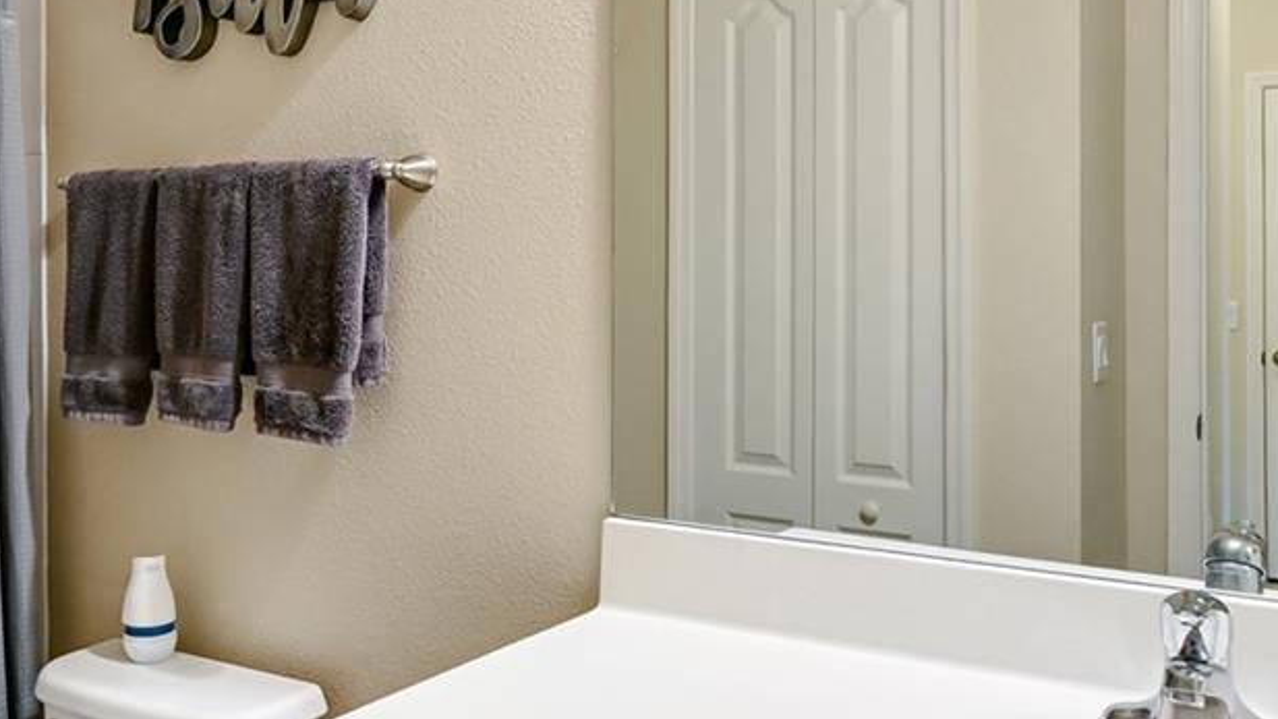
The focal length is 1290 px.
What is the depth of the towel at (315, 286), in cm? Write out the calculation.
Opposite edges: (315, 159), (312, 442)
Actual size ≈ 36.3 cm
Size in the image = √((315 - 312)² + (442 - 159)²) = 283 px
Depth = focal length · actual size / size in the image = 1290 · 36.3 / 283 = 165.5 cm
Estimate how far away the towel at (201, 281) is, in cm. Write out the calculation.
Opposite edges: (204, 166), (201, 430)
Actual size ≈ 36.3 cm
Size in the image = √((204 - 201)² + (430 - 166)²) = 264 px
Depth = focal length · actual size / size in the image = 1290 · 36.3 / 264 = 177.4 cm
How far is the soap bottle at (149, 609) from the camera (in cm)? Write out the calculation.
Opposite edges: (150, 555), (150, 664)
Actual size ≈ 15.5 cm
Size in the image = 664 - 555 = 109 px
Depth = focal length · actual size / size in the image = 1290 · 15.5 / 109 = 183.4 cm
